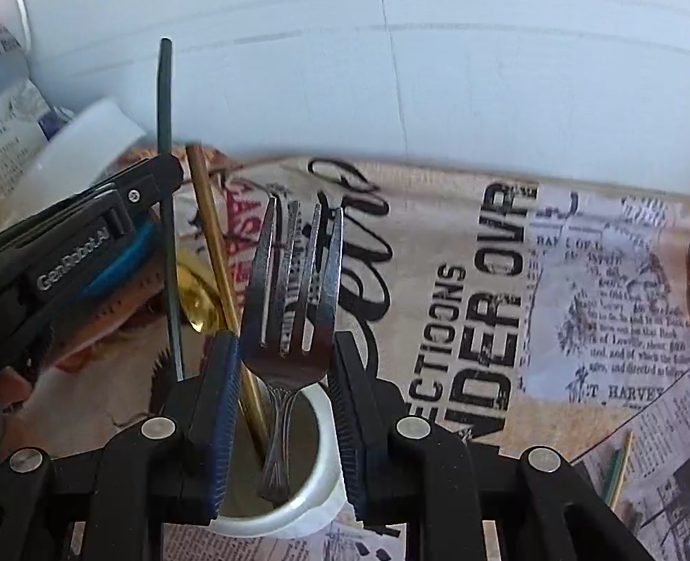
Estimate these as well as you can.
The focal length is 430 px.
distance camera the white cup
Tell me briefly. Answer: It's roughly 173 millimeters from the lens.
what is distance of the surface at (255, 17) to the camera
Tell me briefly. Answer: Looks like 284 millimeters.
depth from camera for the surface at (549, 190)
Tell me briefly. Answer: 306 millimeters from the camera.
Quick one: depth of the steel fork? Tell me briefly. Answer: That's 119 millimeters.
